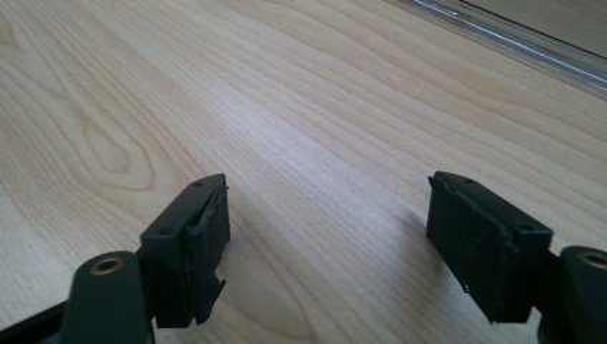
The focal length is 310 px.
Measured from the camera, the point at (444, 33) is 6.2 in away.
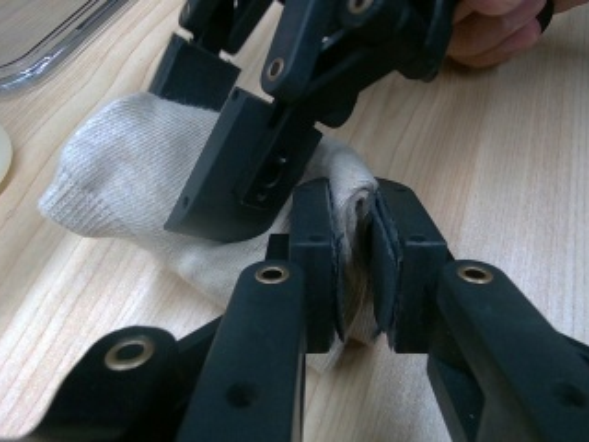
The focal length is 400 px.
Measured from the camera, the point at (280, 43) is 3.2 in away.
